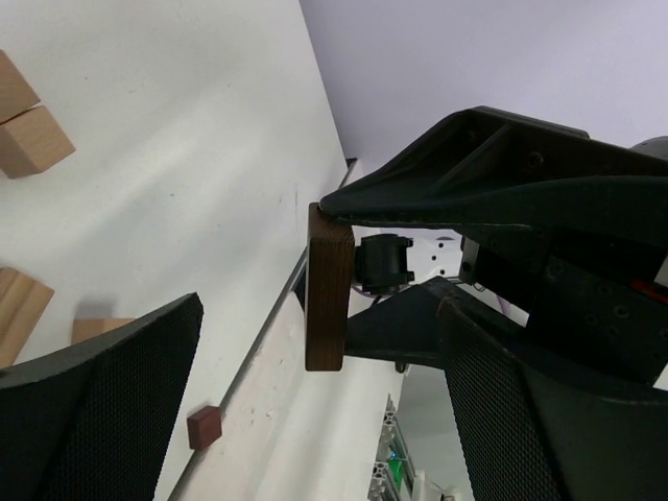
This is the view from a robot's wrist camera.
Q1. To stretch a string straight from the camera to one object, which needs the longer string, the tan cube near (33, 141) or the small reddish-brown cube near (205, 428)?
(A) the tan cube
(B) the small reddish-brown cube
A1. B

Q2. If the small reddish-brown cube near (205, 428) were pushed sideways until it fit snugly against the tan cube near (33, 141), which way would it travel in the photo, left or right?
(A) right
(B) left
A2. B

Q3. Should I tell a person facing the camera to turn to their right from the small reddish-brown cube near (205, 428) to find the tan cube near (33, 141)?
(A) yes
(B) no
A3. A

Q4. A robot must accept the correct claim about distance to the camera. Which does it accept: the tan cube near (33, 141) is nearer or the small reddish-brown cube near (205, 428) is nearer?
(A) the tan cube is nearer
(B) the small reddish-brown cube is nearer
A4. A

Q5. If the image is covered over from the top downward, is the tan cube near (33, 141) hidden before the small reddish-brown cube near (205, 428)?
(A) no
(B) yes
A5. B

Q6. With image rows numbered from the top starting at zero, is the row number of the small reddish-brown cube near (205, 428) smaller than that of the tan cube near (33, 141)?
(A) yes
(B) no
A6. B

